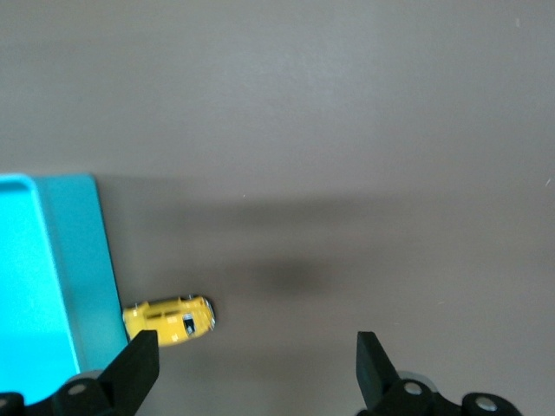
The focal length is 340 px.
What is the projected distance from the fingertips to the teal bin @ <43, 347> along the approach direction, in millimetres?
247 millimetres
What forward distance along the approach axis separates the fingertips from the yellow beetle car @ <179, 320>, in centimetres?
21.3 centimetres
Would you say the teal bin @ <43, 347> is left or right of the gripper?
left
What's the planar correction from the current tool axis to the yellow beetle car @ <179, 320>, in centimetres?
10.5 centimetres left / 8.1 centimetres down
